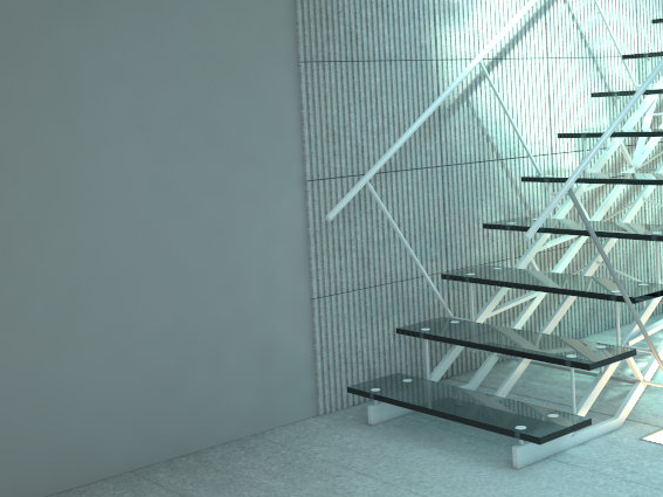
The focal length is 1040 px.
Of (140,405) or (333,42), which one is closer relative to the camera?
(140,405)

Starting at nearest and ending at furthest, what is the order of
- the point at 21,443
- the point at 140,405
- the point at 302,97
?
1. the point at 21,443
2. the point at 140,405
3. the point at 302,97

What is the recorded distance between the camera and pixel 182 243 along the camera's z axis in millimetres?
3246

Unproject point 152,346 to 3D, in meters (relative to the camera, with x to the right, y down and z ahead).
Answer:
(-0.54, 0.29, 3.21)

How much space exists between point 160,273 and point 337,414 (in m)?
0.85

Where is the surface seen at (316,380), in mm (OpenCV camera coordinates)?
(-51, 449, 3618)

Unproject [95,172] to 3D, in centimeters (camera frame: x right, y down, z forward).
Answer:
(-69, -22, 304)

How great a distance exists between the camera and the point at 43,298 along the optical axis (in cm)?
297

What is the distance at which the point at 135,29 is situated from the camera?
3.08 metres

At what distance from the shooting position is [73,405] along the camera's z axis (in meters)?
3.06

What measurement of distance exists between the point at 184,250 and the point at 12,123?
0.67 meters

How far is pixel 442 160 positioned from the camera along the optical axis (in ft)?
12.9

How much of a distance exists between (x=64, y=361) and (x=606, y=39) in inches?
110

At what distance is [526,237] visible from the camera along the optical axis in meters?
2.79

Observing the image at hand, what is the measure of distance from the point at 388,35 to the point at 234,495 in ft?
5.60

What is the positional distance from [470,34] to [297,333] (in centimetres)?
136

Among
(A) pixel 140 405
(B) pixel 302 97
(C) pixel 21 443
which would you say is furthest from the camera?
(B) pixel 302 97

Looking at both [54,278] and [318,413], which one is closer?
[54,278]

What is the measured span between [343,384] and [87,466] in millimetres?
960

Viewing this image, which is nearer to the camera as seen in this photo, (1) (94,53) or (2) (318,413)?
(1) (94,53)

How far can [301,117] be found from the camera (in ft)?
11.5

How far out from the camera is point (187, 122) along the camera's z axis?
3222 millimetres

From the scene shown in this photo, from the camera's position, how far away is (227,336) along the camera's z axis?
3376mm
